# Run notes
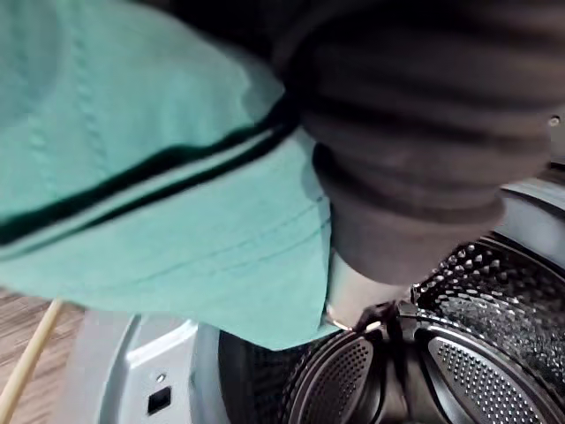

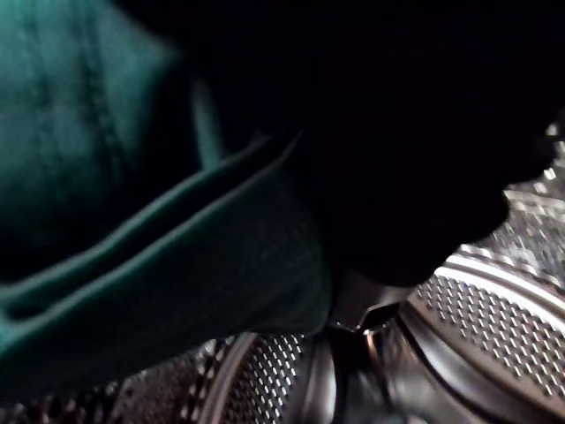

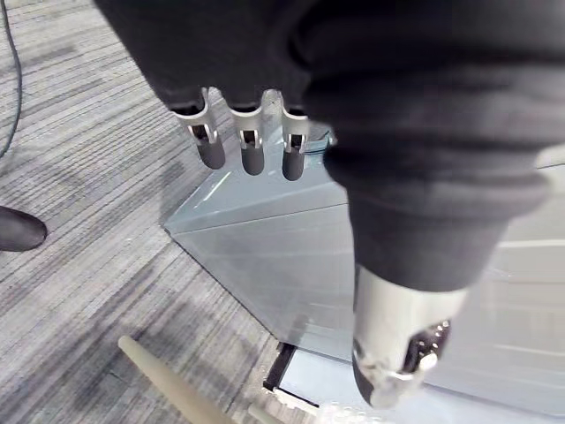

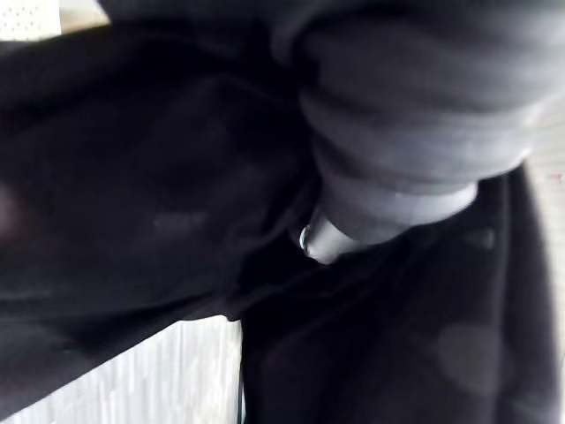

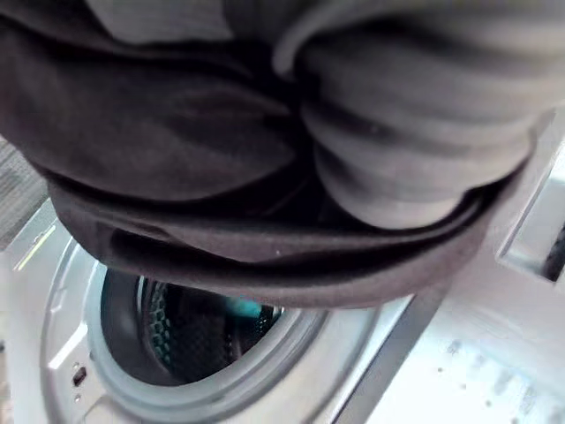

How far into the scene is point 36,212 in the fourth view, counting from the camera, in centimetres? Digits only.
7.4
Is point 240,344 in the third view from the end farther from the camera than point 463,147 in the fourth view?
Yes
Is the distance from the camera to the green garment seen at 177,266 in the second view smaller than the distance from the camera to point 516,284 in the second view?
Yes
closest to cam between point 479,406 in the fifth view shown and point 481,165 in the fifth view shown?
point 481,165 in the fifth view shown
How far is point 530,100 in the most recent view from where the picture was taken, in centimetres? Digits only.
5.9
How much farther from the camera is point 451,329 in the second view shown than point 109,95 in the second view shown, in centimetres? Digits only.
34.7
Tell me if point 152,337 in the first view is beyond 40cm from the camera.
No
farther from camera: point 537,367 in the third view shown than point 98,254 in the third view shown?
No
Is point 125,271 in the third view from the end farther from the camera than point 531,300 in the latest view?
Yes
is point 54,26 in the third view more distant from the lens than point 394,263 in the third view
Yes
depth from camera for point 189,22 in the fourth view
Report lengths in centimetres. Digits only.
7.1
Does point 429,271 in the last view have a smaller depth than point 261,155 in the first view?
No
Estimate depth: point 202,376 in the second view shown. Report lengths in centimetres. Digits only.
38.7
